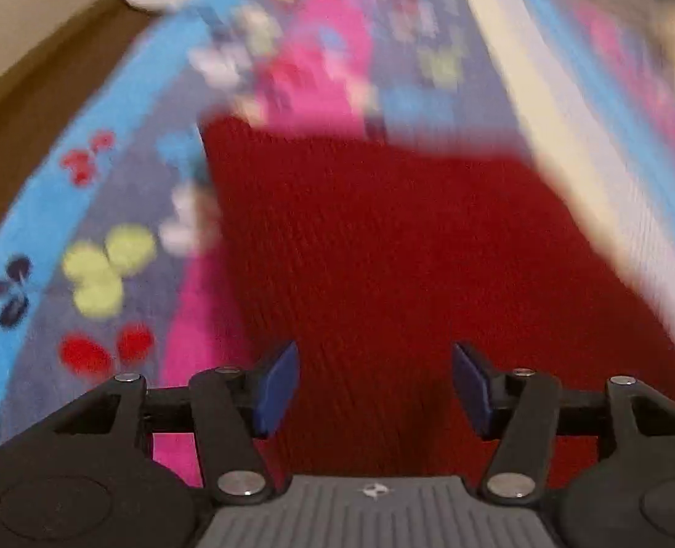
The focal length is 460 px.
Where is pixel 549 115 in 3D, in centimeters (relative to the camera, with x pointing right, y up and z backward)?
(29.8, 22.2, -57.2)

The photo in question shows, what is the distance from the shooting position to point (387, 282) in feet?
0.712

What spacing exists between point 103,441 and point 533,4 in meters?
1.380

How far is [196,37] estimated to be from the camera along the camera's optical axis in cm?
49.7

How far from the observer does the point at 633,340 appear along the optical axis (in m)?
0.209

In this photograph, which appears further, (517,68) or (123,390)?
(517,68)

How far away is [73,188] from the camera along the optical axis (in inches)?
12.32

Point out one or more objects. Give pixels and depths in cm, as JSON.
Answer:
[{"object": "blanket", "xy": [103, 210], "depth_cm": 30.4}, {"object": "red knit", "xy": [393, 247], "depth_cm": 23.1}]

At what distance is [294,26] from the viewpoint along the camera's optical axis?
569 mm

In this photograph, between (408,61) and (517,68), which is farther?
(517,68)

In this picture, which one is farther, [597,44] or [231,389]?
[597,44]

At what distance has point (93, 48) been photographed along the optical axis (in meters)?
1.310

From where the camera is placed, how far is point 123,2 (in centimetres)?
155.3

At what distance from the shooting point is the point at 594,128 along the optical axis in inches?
23.19

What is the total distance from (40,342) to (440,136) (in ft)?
1.359

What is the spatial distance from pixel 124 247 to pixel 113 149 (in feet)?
0.366

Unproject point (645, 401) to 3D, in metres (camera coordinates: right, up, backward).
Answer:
(0.064, -0.029, -0.079)

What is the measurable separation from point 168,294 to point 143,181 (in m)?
0.109
